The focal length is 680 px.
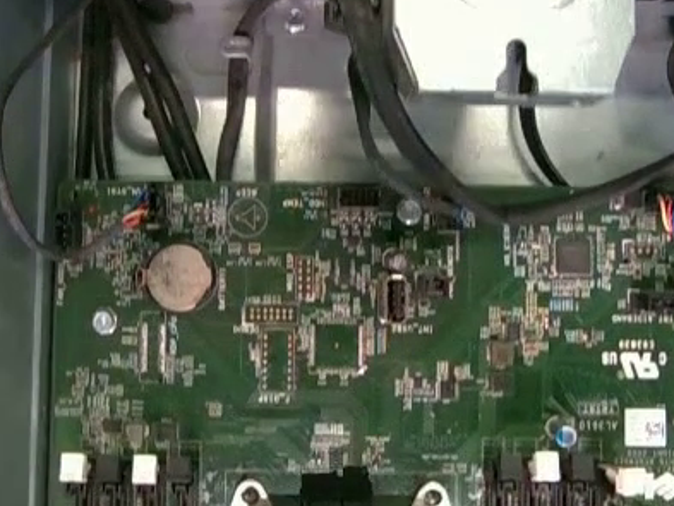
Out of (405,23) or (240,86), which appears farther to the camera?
(240,86)

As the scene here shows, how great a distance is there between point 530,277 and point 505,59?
9.8 cm

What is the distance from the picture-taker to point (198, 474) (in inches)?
8.25

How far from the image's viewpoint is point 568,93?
0.135m

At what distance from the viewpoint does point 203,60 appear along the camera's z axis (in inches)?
8.98

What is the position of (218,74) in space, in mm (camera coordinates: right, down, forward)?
(-40, -61, 228)

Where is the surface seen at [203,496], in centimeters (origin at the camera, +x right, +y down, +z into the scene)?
(-4.1, 7.4, 20.9)

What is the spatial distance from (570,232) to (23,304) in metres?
0.167

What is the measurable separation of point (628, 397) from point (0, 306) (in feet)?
0.616

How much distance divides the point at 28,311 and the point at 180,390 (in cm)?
5.1

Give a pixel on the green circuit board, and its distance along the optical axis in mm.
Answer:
[337,371], 213 mm

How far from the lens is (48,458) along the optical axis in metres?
0.207

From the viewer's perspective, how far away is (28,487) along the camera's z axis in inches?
7.81

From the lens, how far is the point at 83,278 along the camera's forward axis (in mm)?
209

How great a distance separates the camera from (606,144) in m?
0.232

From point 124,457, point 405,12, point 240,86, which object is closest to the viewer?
point 405,12

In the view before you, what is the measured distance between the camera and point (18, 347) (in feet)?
0.620

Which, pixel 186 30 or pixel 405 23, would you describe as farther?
pixel 186 30
